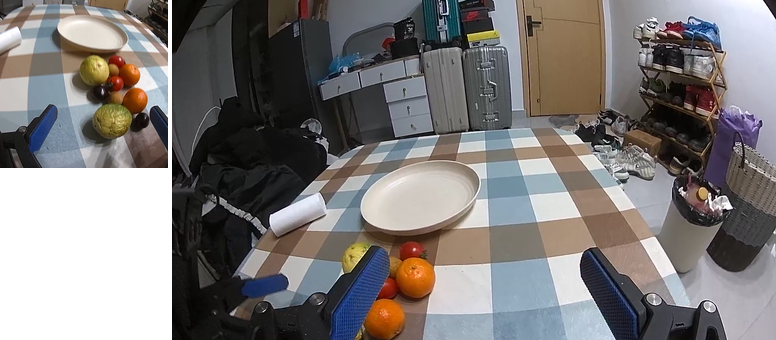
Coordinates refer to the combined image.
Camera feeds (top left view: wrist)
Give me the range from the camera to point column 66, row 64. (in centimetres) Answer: 21.0 cm
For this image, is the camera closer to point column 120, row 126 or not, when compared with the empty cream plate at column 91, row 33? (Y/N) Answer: Y
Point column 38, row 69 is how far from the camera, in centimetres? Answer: 19.3 cm
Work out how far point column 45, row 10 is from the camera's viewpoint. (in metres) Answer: 0.381 m
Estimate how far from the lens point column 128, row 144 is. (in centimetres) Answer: 13.5 cm
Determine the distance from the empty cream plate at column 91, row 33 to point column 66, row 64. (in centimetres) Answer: 14.3 cm
